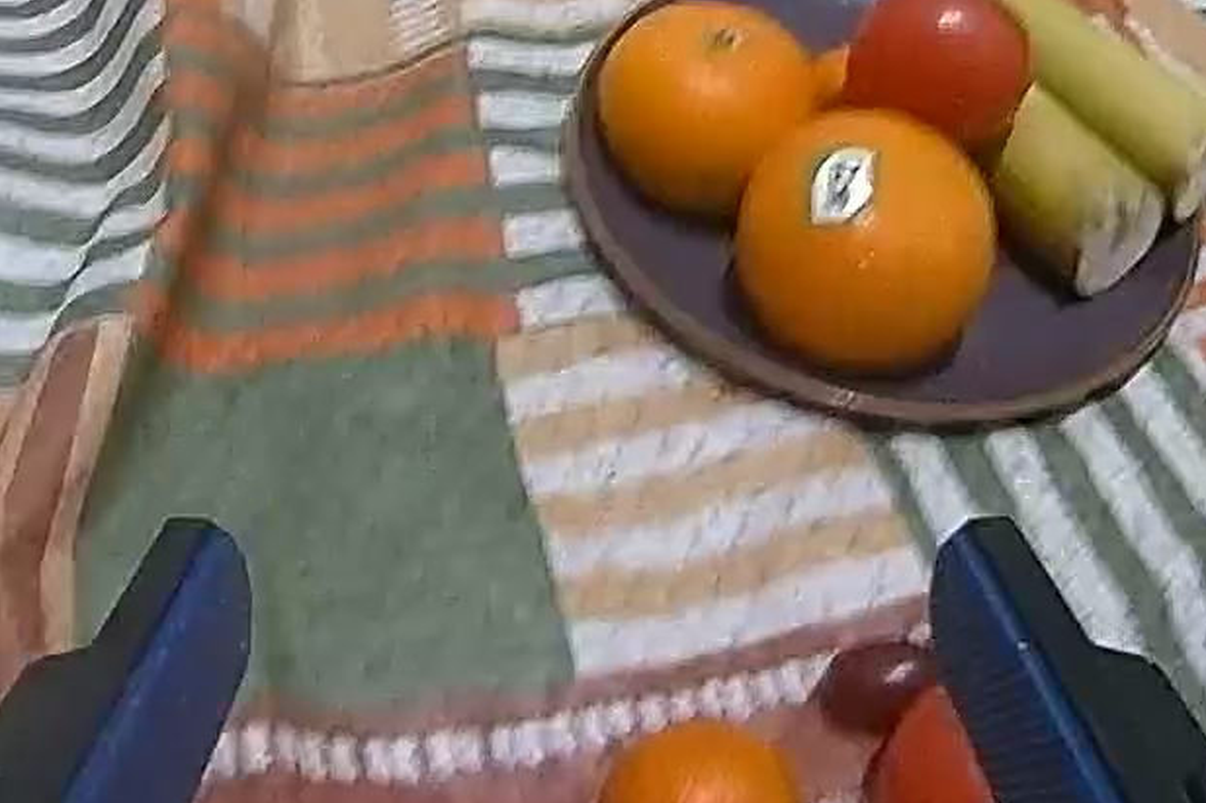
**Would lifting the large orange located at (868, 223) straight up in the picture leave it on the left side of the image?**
No

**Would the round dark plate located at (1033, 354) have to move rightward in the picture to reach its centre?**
No

